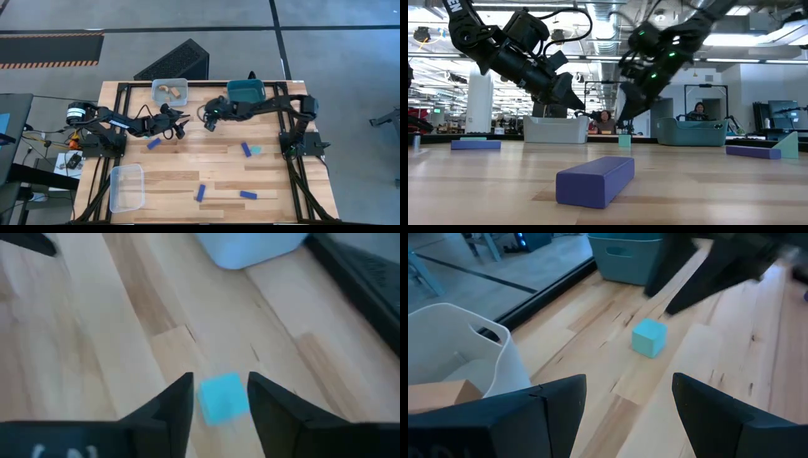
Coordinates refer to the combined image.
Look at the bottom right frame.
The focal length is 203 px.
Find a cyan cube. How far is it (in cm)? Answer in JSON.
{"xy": [650, 337], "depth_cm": 22.1}
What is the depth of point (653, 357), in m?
0.237
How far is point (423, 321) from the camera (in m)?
0.211
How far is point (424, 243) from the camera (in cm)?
354.2
